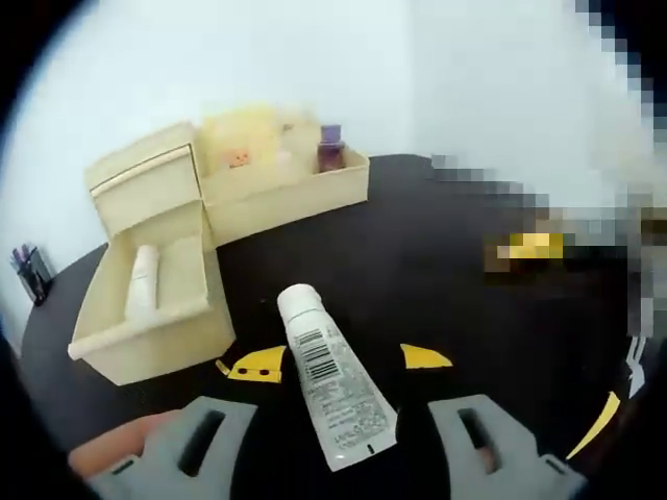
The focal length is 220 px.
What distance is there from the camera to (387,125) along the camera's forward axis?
0.538m

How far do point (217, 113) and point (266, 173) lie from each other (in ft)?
0.444

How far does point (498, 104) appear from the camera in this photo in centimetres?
33.4

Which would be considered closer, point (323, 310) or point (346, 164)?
point (323, 310)

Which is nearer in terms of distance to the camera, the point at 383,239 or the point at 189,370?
the point at 189,370

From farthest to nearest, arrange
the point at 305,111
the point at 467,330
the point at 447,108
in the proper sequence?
the point at 447,108 → the point at 305,111 → the point at 467,330

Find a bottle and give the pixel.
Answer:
[142, 281]

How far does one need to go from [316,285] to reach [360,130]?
0.474 meters

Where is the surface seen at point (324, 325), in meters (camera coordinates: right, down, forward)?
(-0.007, 0.043, 0.121)

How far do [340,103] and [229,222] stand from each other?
397 mm

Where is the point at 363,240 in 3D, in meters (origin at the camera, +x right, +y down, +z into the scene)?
(0.027, -0.011, 0.234)

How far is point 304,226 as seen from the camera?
261mm

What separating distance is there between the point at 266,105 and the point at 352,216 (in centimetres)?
22.1

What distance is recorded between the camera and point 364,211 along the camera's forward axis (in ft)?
0.941

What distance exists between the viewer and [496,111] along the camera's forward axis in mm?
350

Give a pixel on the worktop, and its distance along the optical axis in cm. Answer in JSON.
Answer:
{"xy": [448, 271], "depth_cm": 18.9}

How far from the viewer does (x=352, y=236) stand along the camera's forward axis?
238mm

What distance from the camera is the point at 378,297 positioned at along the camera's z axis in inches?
6.62

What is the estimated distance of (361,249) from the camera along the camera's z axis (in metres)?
0.220
